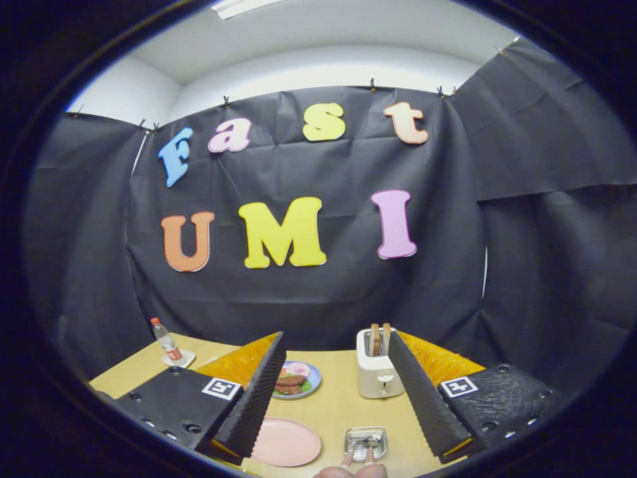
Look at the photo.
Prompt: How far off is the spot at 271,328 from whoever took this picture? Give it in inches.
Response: The estimated depth of the spot at 271,328 from the camera is 32.5in.

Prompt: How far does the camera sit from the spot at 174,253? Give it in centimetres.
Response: Along the camera's viewing axis, the spot at 174,253 is 89.4cm out.

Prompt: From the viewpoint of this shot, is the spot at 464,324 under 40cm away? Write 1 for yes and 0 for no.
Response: 0

